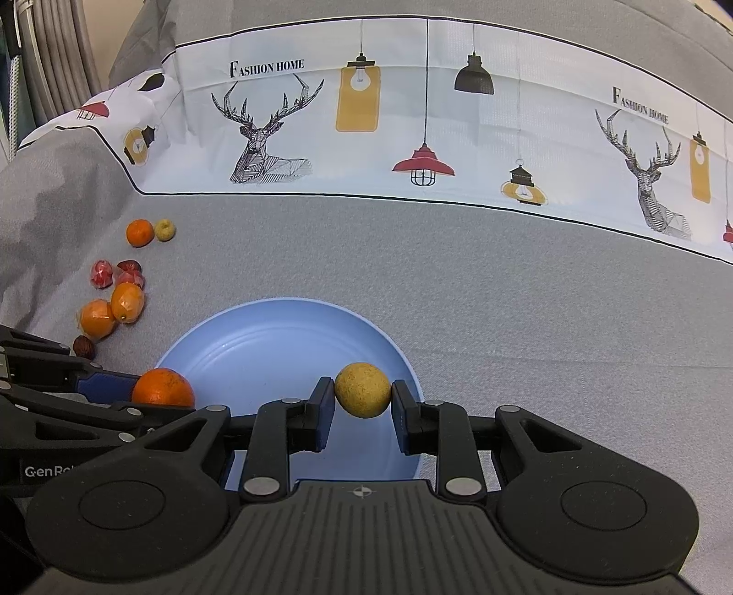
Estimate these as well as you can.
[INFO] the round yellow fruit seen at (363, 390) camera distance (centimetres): 13
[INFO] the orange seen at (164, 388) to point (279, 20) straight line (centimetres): 55
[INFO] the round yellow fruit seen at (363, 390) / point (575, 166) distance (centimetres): 47
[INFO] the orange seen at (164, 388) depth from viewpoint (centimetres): 16
